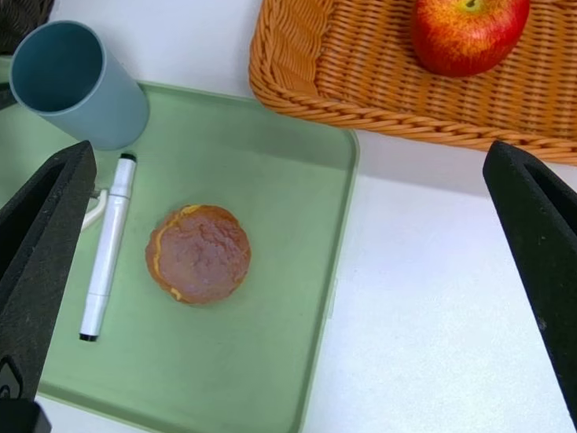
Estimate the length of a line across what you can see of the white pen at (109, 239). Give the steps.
True size ~ 15.2 cm
Edges: (88, 340), (128, 154)
Size in pixels = sqrt((128 - 88)**2 + (340 - 154)**2) = 190 px
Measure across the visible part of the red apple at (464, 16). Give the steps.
True size ~ 7.2 cm
Edges: (414, 10), (524, 24)
Size in pixels = sqrt((524 - 414)**2 + (24 - 10)**2) = 111 px
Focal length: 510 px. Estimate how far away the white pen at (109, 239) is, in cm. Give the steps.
Depth = focal length * true size / size in pixels = 510 * 15.2 / 190 = 40.8 cm
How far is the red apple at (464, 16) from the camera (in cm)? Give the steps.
Depth = focal length * true size / size in pixels = 510 * 7.2 / 111 = 33.1 cm
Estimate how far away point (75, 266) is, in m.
0.43
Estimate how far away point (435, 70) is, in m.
0.39
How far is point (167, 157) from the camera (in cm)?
44.0
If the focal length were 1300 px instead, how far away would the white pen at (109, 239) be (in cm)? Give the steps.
Depth = focal length * true size / size in pixels = 1300 * 15.2 / 190 = 104.0 cm
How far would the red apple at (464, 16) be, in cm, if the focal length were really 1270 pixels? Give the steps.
Depth = focal length * true size / size in pixels = 1270 * 7.2 / 111 = 82.4 cm
